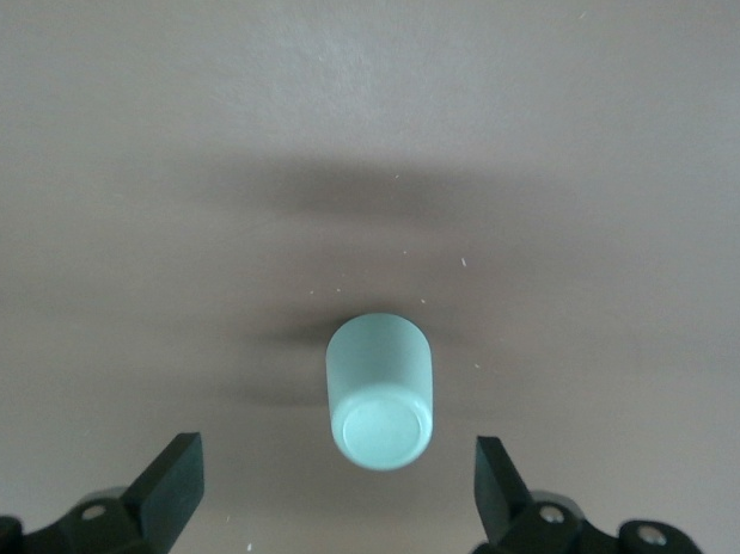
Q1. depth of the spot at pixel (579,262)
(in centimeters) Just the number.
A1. 31.2

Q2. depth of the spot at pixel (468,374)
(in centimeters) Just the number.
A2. 33.7

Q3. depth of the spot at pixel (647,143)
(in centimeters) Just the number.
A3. 28.8

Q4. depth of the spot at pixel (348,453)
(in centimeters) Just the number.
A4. 26.1

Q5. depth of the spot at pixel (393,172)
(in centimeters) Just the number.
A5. 29.2

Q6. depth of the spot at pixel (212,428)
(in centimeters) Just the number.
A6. 34.9

